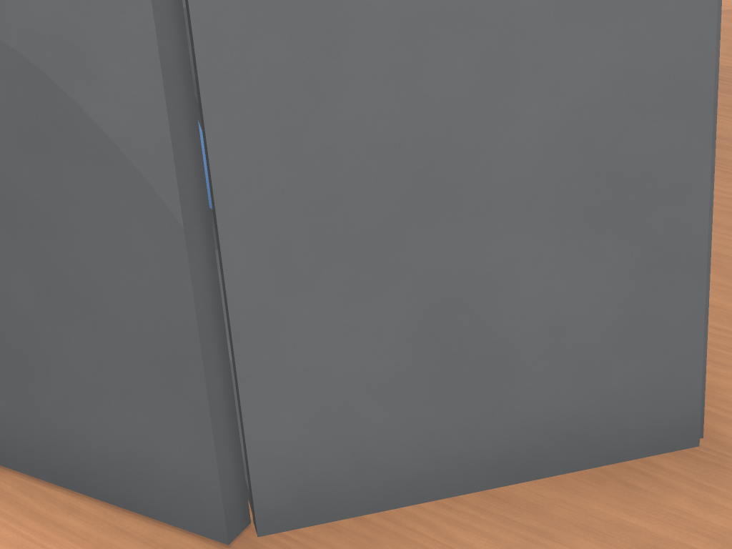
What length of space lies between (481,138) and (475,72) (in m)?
0.023

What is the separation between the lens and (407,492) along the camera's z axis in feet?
1.902

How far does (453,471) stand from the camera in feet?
1.904

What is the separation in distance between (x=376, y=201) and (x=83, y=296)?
10.7cm

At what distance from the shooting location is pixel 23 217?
0.542 m

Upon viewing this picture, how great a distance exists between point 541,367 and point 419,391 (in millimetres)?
45

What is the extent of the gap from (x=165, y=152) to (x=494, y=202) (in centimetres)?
11.2

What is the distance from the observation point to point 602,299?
56.0 centimetres

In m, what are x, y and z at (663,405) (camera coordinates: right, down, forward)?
(0.109, 0.048, 0.589)

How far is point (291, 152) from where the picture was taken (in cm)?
50.5

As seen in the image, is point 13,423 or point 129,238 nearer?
point 129,238

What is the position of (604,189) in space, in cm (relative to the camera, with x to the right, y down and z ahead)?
(8.0, -2.9, 53.9)

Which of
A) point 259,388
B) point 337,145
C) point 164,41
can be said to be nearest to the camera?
point 164,41

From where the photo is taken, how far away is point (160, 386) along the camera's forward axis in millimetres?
545

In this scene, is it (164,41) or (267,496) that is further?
(267,496)

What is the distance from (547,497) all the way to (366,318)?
10.2cm

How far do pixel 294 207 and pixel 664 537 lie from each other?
0.175 m

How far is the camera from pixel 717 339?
2.182 feet

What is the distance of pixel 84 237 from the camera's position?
1.739ft

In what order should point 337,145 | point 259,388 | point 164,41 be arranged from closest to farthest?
point 164,41 → point 337,145 → point 259,388

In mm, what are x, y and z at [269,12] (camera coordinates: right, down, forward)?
(-29, -79, 482)

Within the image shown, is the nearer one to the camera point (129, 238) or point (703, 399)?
point (129, 238)

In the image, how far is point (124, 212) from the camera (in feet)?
1.688
